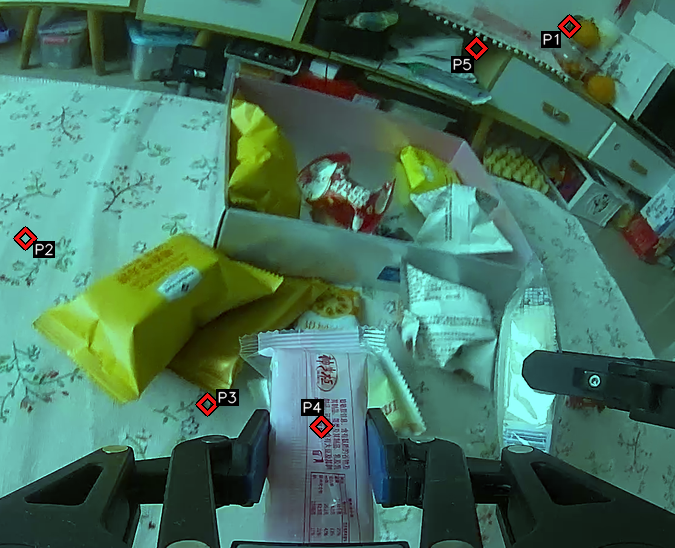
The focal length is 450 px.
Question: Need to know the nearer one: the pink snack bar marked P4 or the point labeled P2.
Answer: The pink snack bar marked P4.

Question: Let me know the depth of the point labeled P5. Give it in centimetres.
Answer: Looks like 110.7 centimeters.

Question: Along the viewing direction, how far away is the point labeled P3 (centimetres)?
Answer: It's 21.0 centimeters away.

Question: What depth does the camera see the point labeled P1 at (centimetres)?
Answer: It's 117.7 centimeters away.

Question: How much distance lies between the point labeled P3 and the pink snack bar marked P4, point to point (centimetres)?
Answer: They're about 10.2 centimeters apart.

